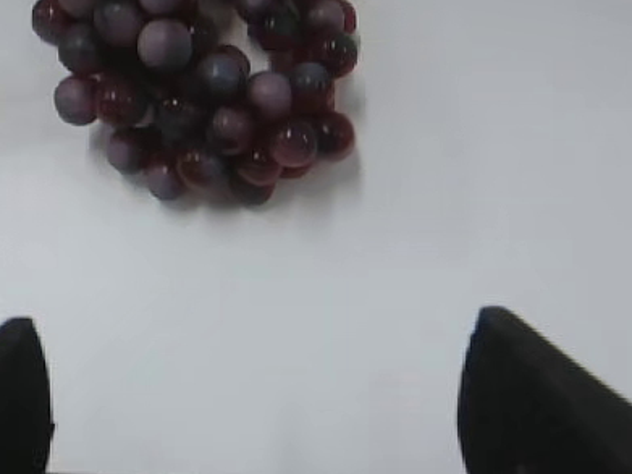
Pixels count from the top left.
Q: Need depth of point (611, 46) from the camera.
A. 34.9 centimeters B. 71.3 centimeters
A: A.
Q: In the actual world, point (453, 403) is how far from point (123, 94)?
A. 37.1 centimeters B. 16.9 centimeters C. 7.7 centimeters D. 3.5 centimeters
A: B.
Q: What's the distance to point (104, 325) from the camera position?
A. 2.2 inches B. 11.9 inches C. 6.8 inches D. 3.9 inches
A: B.
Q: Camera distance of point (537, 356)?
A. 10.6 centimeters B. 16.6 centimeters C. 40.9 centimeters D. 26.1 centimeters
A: A.
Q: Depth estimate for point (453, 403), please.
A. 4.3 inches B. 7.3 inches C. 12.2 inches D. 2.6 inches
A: C.
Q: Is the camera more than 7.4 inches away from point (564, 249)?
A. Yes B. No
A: A.
